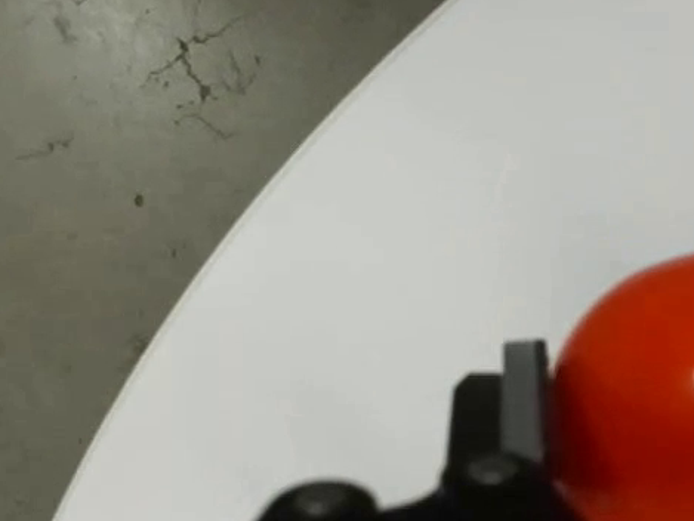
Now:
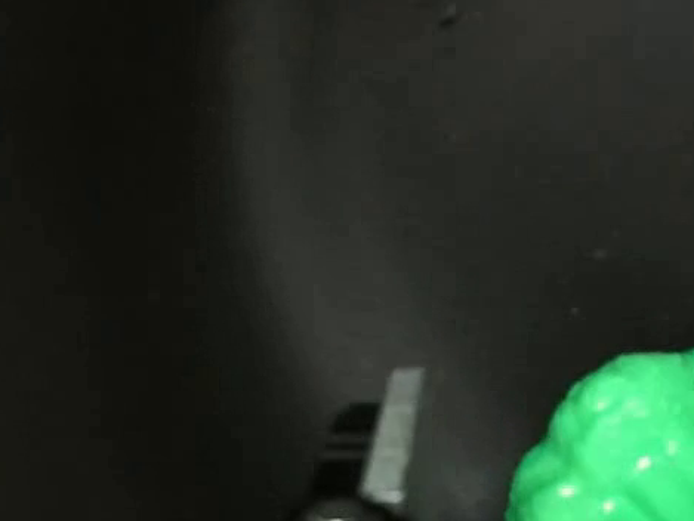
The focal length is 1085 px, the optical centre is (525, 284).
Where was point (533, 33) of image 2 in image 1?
out of view
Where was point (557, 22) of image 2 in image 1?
out of view
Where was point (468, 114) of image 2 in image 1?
out of view
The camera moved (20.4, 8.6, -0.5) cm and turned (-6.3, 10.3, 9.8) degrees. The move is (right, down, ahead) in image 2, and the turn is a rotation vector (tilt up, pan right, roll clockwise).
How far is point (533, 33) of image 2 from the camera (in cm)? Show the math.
Match in image 1: out of view, so can't triangulate
Depth by eye ≈ 21.3 cm
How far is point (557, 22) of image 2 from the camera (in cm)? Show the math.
Match in image 1: out of view, so can't triangulate
Depth by eye ≈ 21.2 cm
